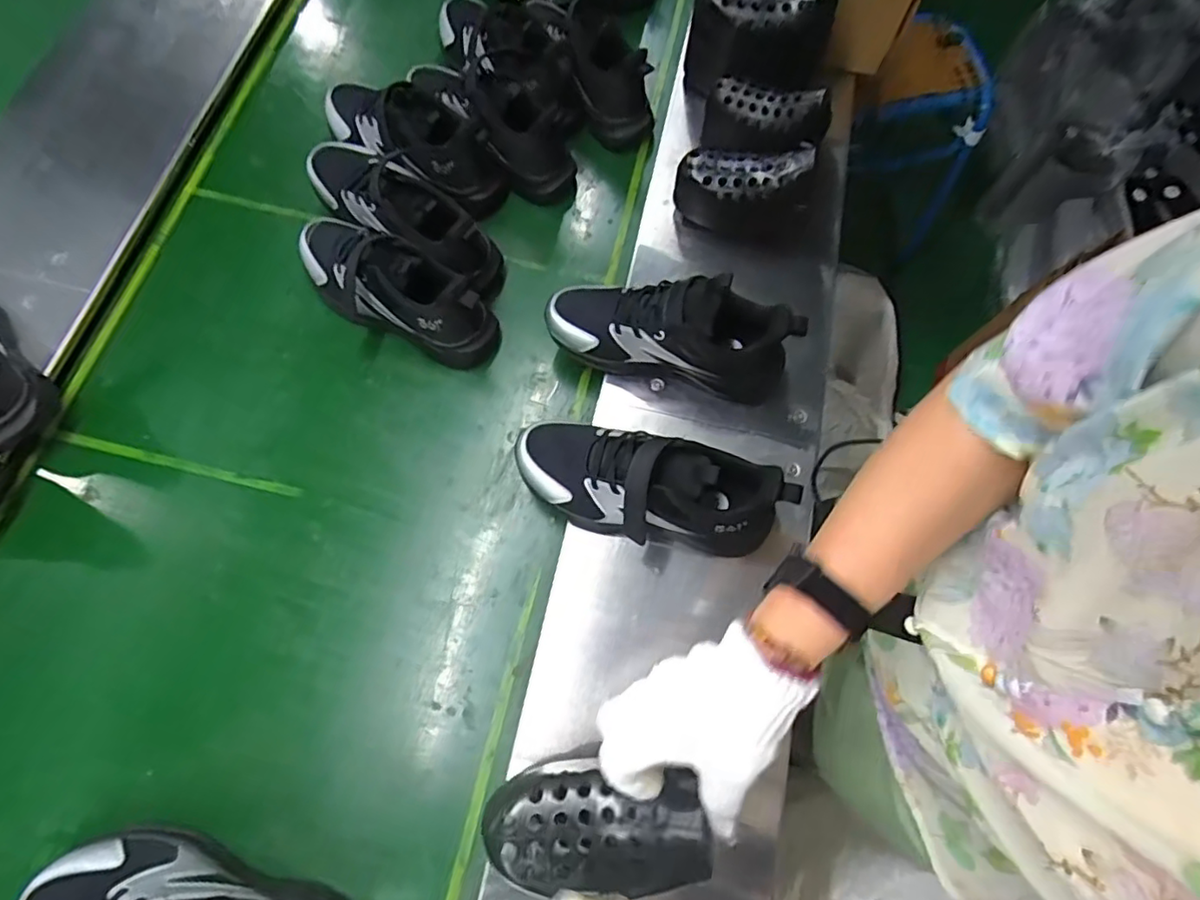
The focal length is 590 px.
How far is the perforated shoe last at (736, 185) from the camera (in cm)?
67.7
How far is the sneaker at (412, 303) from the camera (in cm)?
64.7
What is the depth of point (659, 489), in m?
0.501
